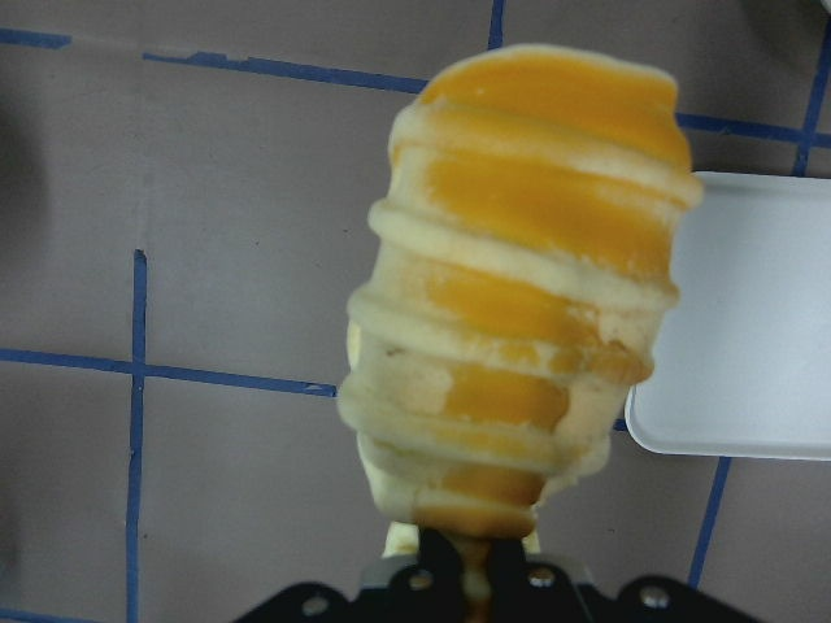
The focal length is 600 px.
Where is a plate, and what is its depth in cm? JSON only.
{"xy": [740, 383], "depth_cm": 48.4}
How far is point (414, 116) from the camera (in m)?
0.114
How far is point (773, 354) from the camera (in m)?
0.479
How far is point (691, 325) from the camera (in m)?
0.473
